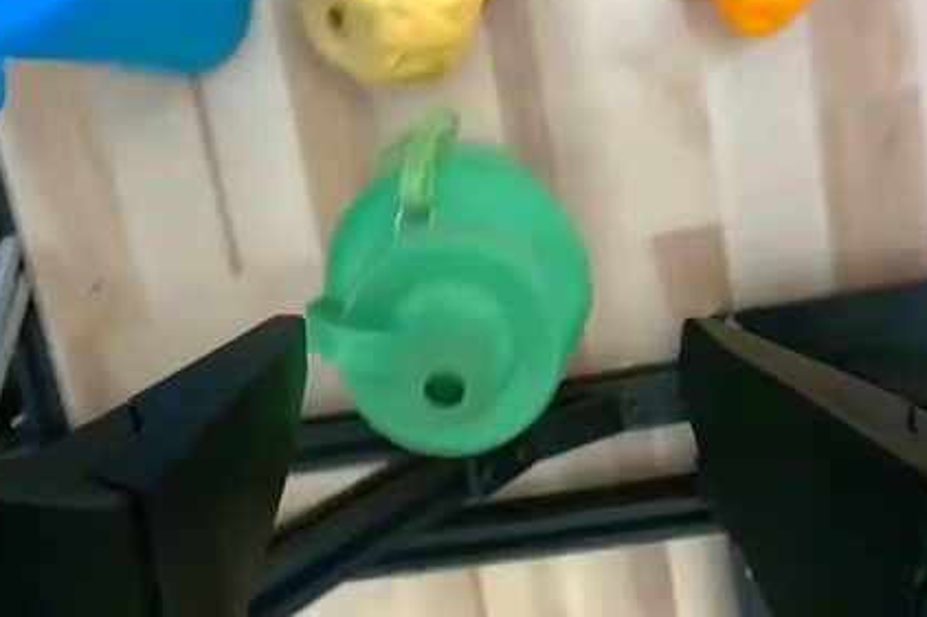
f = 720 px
- Sideways adjustment for the green bottle? Use millimeters. Roughly is fine. Answer in a sentence.
- Seen from the wrist camera, the green bottle is offset from the fingertips by 5 mm left.
- How far forward along the approach axis does the green bottle sit relative to the gripper's fingertips? Use millimeters. Roughly is fine. Answer in a sentence.
- Along where the gripper points, the separation between its tips and the green bottle is 29 mm.
